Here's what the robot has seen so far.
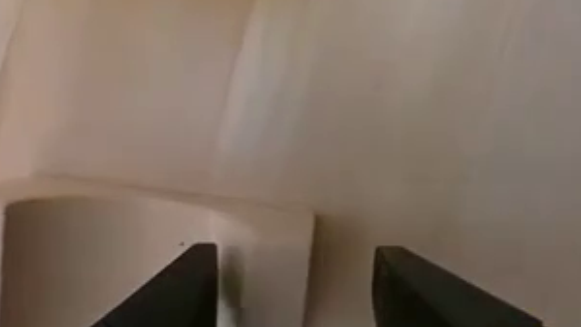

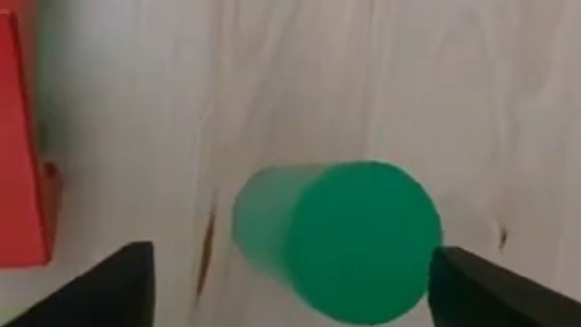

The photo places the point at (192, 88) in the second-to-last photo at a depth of 124 mm.
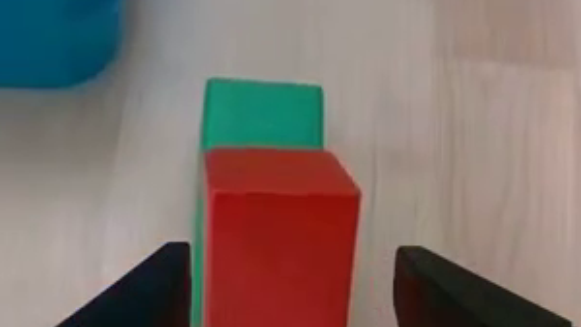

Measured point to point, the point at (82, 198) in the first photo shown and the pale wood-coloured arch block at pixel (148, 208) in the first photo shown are 13 mm apart.
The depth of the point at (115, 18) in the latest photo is 156 mm.
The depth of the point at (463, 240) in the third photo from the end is 123 mm.
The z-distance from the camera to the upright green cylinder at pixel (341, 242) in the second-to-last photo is 112 mm.
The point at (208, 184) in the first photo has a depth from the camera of 125 mm.
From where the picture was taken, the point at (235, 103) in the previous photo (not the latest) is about 174 mm away.
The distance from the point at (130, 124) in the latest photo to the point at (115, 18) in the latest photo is 33 mm.
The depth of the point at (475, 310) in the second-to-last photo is 92 mm.
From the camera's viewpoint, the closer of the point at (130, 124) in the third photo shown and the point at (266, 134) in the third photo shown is the point at (266, 134) in the third photo shown.
